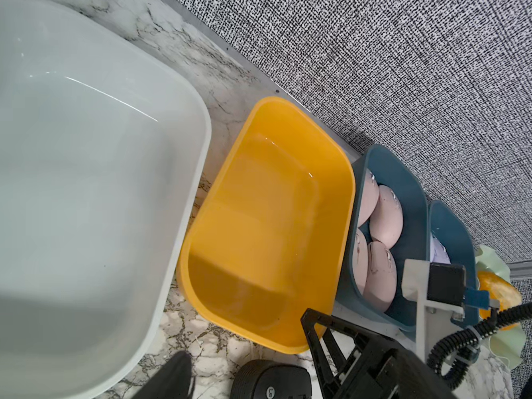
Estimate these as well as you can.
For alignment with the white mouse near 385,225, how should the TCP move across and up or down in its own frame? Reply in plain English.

The alignment correction needed for the white mouse near 385,225 in the gripper's own frame is 6.1 in to the right and 4.9 in down.

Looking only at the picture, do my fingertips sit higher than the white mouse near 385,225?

No.

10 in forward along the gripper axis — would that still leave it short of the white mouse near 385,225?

Yes.

